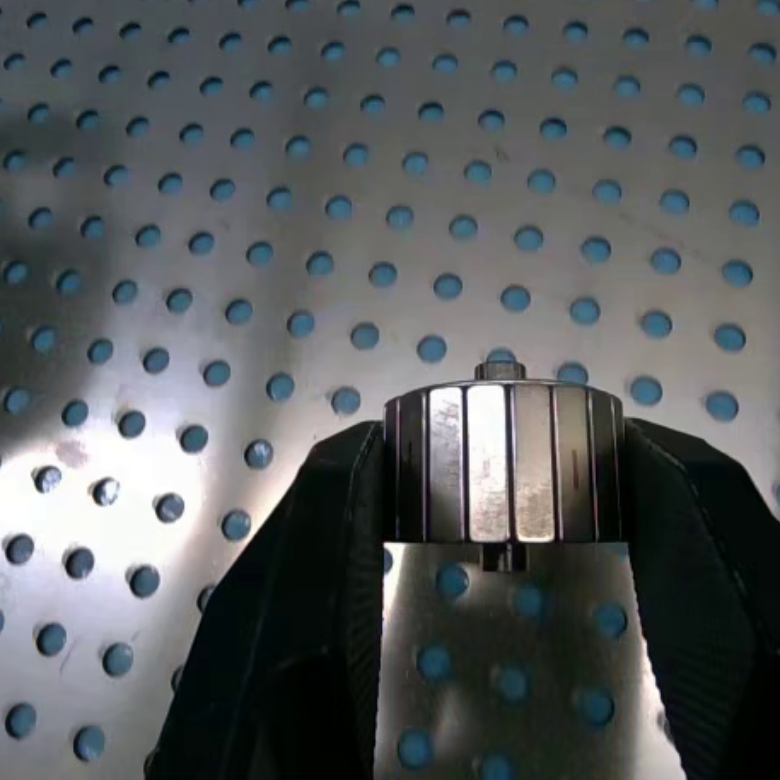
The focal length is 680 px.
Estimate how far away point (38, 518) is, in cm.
14.9
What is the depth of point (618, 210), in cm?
15.6
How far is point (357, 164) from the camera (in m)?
0.169
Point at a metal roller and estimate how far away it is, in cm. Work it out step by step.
Position in the image: (506, 463)
Edge pixels: (389, 464), (617, 467)
Apparent size = √((617 - 389)² + (467 - 464)²) = 228 px
Physical size ≈ 3.2 cm
Depth = focal length · physical size / apparent size = 680 · 3.2 / 228 = 9.5 cm
